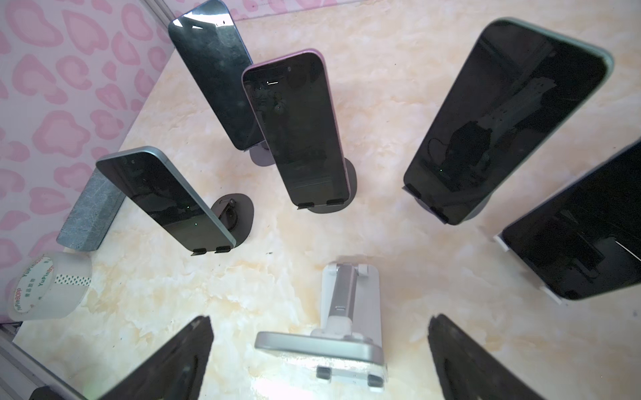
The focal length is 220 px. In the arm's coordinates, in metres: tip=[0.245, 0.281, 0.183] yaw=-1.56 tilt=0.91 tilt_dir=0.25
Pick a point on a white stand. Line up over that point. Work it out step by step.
White stand: at (347, 295)
Spot straight below the gripper: (362, 313)
Gap right in the picture ≈ -0.008 m
Gap up in the picture ≈ 0.016 m
Picture right, in the arm's axes = (cos(yaw), sin(yaw)) = (cos(-1.56), sin(-1.56)) = (0.011, -1.000)
Picture up, in the arm's axes = (-sin(yaw), cos(yaw)) = (1.000, 0.011)
Move = gap right × picture right + gap up × picture up = -0.008 × (0.011, -1.000) + 0.016 × (1.000, 0.011) = (0.016, 0.008) m
New position = tip + move = (0.245, 0.281) + (0.016, 0.008) = (0.261, 0.289) m
Length of the move = √(0.016² + 0.008²) = 0.018 m
Lined up before moving (within 0.02 m)? 0.018 < 0.02, so yes
